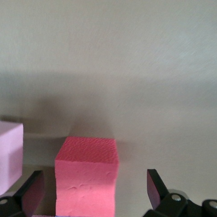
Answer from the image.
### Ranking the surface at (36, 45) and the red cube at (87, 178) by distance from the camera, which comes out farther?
the surface at (36, 45)

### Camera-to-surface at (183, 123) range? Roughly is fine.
approx. 22 cm

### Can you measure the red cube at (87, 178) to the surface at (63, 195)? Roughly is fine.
approx. 3 cm

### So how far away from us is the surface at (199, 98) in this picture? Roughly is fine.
approx. 21 cm

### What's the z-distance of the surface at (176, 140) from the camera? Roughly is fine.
approx. 22 cm

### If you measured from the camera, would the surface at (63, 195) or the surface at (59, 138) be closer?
the surface at (63, 195)

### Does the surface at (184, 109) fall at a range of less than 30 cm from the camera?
yes

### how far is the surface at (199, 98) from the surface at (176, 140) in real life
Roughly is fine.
approx. 6 cm

